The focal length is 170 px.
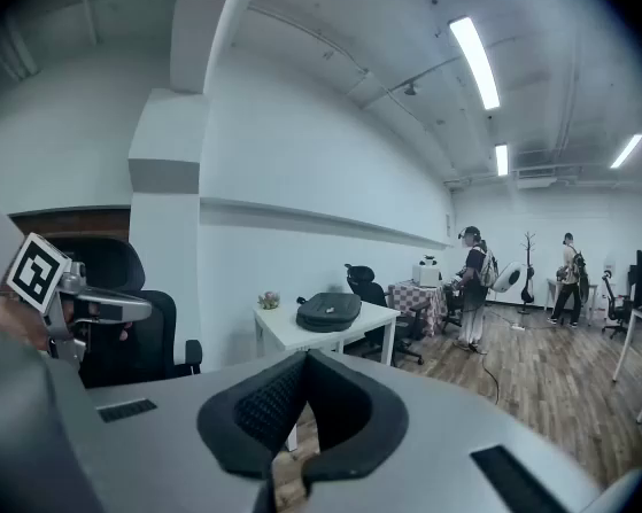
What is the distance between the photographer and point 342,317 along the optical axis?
0.790 meters

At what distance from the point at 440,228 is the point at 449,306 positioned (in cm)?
193.1

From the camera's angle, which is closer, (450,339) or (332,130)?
(332,130)

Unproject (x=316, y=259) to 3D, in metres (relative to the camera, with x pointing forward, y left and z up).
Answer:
(1.616, 0.043, -0.032)

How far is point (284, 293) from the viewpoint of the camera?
55.61 inches

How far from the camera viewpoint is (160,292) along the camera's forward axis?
372 mm

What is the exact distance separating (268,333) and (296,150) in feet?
4.567

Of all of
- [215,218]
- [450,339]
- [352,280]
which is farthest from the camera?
[450,339]

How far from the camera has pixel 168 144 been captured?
2.122ft

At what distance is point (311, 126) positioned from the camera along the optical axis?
1.430 metres

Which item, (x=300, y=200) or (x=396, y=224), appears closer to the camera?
(x=300, y=200)

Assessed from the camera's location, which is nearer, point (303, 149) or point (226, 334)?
point (226, 334)

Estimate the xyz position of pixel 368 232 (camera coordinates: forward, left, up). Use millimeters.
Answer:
(2081, -575, 296)

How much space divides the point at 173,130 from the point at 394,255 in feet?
8.814

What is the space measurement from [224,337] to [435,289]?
2352 millimetres

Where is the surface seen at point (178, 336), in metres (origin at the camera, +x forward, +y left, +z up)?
(0.778, 0.840, -0.472)

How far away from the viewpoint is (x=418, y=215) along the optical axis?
8.720 ft

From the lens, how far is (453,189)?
4.002 m

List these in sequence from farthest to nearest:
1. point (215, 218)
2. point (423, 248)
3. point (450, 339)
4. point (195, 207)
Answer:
point (423, 248), point (450, 339), point (215, 218), point (195, 207)

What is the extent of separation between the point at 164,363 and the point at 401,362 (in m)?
1.978

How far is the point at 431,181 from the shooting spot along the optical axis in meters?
3.171

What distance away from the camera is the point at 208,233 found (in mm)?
1065

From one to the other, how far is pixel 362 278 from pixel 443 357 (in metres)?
1.410
